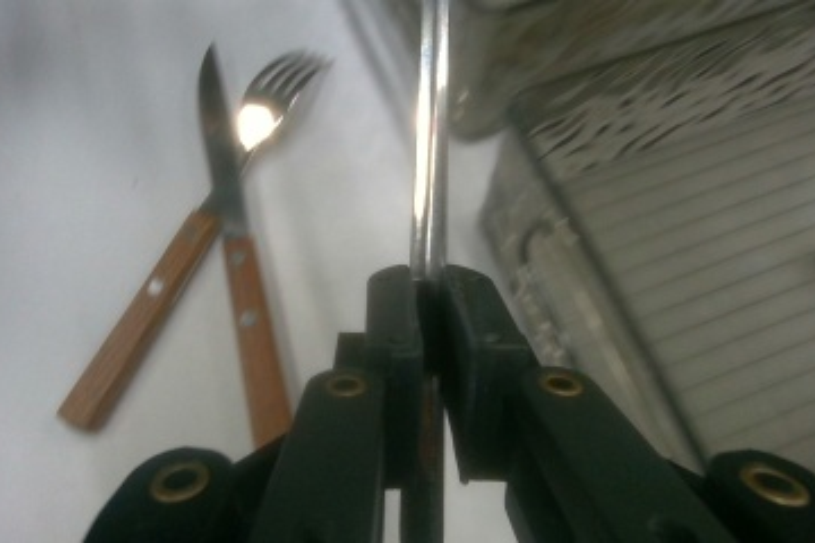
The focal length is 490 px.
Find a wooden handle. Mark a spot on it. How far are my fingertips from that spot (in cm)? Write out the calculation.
Where the fingertips would meet: at (420, 300), depth ≈ 11.2 cm
Wooden handle: at (87, 406), depth ≈ 18.7 cm
Ahead = object depth - fingertip depth = 18.7 - 11.2 = 7.5 cm
Right of the fingertips ≈ -12.2 cm
Down from the fingertips ≈ 4.5 cm
Straight-line distance = sqrt(ahead^2 + right^2 + down^2) = sqrt(7.5^2 + (-12.2)^2 + 4.5^2) = 15.0 cm
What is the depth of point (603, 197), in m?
0.220
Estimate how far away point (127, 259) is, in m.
0.219
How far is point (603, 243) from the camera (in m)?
0.213
